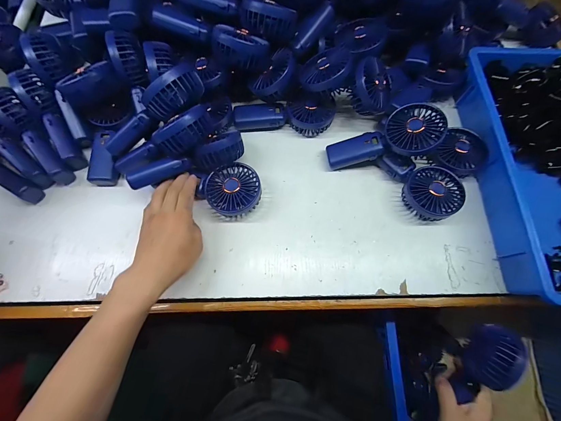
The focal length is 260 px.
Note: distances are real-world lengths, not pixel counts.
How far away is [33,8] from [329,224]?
2.836 feet

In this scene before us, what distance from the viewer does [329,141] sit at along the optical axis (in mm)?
487

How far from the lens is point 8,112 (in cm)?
41.6

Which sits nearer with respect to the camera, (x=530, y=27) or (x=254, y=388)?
(x=254, y=388)

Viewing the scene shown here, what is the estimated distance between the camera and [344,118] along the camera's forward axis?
50.8cm

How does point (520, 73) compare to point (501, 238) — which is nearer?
point (501, 238)

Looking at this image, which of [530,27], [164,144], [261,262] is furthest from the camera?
[530,27]

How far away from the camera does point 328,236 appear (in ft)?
1.408

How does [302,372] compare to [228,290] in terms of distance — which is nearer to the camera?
[228,290]

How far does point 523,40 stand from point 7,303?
1080 mm

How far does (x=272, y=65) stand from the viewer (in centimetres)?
43.4

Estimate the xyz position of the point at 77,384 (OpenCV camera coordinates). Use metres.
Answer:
(-0.217, 0.186, 0.279)

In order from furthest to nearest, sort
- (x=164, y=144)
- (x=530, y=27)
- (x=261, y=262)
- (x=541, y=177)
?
(x=530, y=27), (x=541, y=177), (x=261, y=262), (x=164, y=144)

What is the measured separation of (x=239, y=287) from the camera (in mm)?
401

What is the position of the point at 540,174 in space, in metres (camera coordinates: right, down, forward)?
(0.469, -0.064, 0.470)

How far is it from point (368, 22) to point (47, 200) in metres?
0.631

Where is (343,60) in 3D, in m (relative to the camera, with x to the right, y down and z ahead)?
(0.099, -0.233, 0.406)

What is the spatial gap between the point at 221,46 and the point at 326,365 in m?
0.554

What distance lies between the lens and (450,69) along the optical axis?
1.659 feet

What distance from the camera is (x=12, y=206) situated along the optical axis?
1.440ft

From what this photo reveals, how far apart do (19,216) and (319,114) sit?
1.767ft

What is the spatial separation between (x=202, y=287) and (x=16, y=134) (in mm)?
404

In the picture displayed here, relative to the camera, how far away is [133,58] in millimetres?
428
